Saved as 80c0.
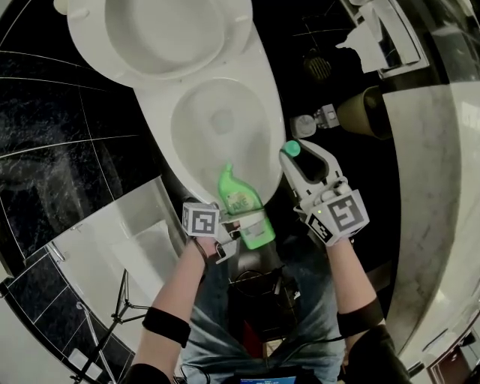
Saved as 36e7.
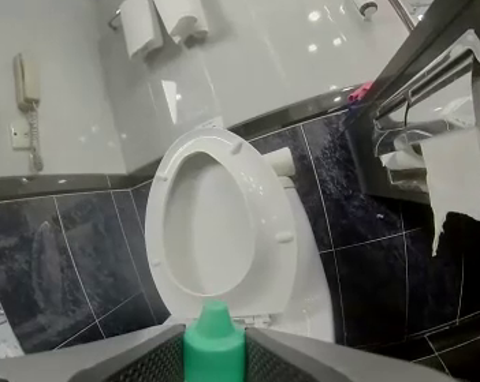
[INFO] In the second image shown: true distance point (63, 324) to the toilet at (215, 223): 50.5 cm
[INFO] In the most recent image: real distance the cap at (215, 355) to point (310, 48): 79.7 cm
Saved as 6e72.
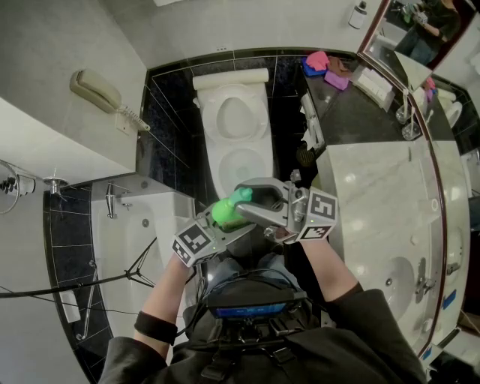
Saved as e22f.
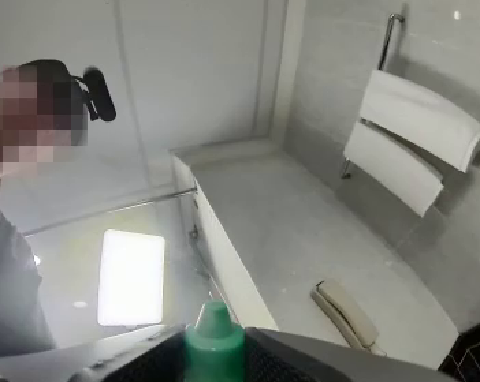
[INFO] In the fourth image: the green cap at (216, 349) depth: 8.0 cm
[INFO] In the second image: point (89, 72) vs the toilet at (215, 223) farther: Point (89, 72)
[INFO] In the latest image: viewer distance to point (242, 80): 98.6 cm
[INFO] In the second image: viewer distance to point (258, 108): 66.1 cm
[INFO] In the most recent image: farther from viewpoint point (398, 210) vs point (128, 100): Point (128, 100)
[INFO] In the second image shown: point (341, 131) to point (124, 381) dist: 69.6 cm
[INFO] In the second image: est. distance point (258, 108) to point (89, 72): 75.6 cm
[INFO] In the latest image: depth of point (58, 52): 54.7 cm
